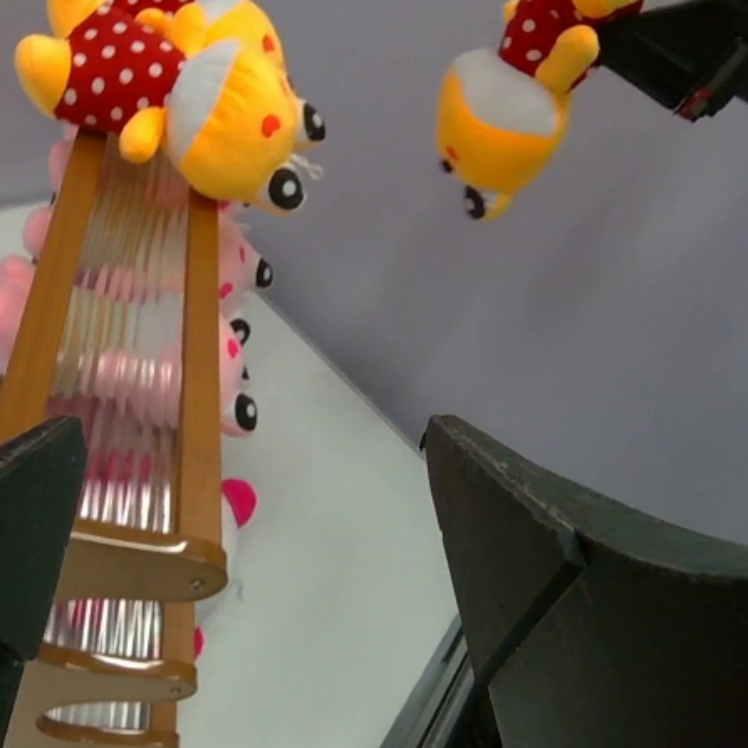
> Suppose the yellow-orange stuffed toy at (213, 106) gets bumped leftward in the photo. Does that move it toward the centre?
No
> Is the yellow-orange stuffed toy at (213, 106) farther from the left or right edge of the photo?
Right
